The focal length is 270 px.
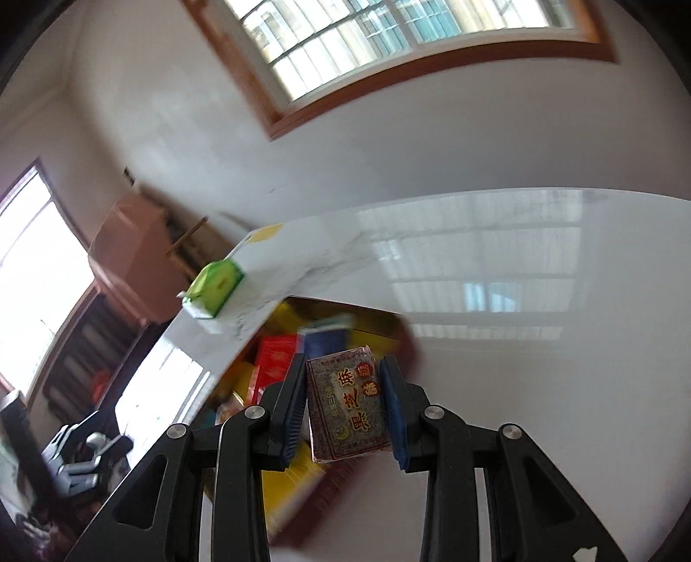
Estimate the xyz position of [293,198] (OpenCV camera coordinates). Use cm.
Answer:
(-26.7, -50.6, 133.7)

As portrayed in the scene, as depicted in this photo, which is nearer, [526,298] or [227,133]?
[526,298]

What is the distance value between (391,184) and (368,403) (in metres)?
1.10

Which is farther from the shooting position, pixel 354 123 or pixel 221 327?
pixel 354 123

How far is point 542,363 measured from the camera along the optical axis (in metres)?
0.18

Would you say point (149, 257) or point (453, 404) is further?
point (149, 257)

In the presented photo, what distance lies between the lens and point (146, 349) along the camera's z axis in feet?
6.16

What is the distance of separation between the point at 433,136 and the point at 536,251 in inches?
30.86

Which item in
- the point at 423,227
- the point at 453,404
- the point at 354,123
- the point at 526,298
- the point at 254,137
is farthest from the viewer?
the point at 254,137

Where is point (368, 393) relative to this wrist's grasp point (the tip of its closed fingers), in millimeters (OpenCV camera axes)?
(9, 5, -25)

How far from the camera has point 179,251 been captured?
1.57 meters

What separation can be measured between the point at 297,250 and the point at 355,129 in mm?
704

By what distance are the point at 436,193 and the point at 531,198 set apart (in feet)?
2.38

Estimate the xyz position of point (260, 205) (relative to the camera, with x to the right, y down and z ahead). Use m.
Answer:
(-0.501, -0.524, 1.476)

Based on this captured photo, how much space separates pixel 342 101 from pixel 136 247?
191.7 centimetres

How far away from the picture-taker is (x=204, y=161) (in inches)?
53.61

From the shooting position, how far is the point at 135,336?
6.629ft

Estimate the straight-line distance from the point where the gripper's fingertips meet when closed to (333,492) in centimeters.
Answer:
12.4

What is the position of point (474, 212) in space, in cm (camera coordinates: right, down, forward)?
(20.3, -12.5, 36.6)

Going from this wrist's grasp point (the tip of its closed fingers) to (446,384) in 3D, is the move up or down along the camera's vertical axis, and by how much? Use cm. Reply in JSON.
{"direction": "down", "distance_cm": 4.3}

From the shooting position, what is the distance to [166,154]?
141.7 centimetres

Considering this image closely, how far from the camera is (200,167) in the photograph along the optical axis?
4.637 feet

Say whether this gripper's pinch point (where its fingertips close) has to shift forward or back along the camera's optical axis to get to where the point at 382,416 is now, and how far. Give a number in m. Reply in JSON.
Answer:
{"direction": "back", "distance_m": 0.030}

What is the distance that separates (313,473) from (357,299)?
0.22m

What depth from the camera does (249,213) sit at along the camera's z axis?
1.57 m

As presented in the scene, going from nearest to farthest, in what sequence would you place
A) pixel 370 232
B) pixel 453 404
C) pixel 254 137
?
pixel 453 404 < pixel 370 232 < pixel 254 137

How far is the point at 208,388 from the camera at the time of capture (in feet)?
1.17
